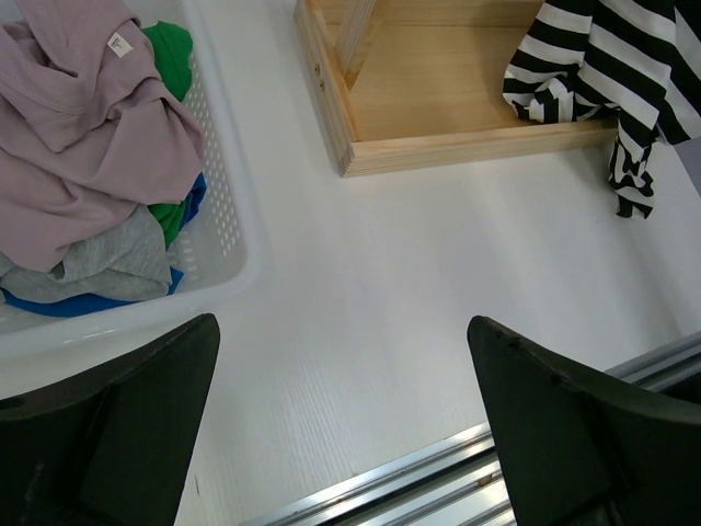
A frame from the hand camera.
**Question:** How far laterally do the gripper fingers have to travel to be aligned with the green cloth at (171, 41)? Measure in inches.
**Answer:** left: 6.1 in

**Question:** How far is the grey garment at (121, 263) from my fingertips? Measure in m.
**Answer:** 0.255 m

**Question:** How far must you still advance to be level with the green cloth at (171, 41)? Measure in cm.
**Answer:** 30.1 cm

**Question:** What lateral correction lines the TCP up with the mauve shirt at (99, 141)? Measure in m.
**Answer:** left: 0.173 m

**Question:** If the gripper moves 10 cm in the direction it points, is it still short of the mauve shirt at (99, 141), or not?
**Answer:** yes

